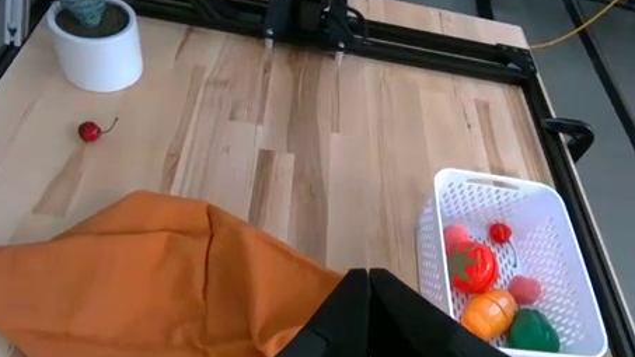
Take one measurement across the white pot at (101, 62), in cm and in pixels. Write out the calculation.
Physical size ≈ 8.8 cm
Edges: (56, 50), (137, 39)
Size in pixels = √((137 − 56)² + (50 − 39)²) = 82 px
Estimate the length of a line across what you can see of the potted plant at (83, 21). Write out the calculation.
Physical size ≈ 9.2 cm
Edges: (49, 28), (133, 13)
Size in pixels = √((133 − 49)² + (28 − 13)²) = 85 px
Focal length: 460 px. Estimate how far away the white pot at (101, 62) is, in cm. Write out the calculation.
Distance from the camera = focal length × physical size ÷ size in pixels = 460 × 8.8 ÷ 82 = 49.4 cm
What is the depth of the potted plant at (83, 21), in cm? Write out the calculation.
Distance from the camera = focal length × physical size ÷ size in pixels = 460 × 9.2 ÷ 85 = 49.8 cm
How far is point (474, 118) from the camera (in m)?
0.673
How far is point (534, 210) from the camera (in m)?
0.508
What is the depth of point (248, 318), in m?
0.392
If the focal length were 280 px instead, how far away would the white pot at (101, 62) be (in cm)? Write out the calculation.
Distance from the camera = focal length × physical size ÷ size in pixels = 280 × 8.8 ÷ 82 = 30.0 cm
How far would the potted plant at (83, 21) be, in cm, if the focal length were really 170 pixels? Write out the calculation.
Distance from the camera = focal length × physical size ÷ size in pixels = 170 × 9.2 ÷ 85 = 18.4 cm
